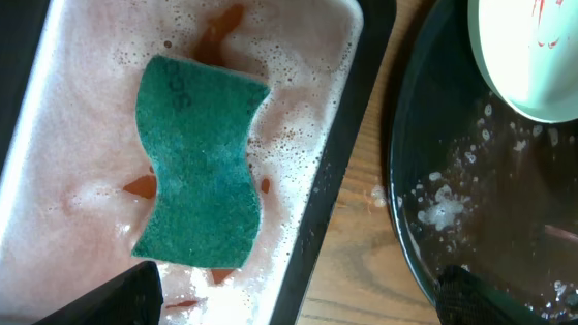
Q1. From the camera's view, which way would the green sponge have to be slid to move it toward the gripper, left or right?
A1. Right.

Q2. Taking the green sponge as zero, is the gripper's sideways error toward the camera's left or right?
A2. Right.

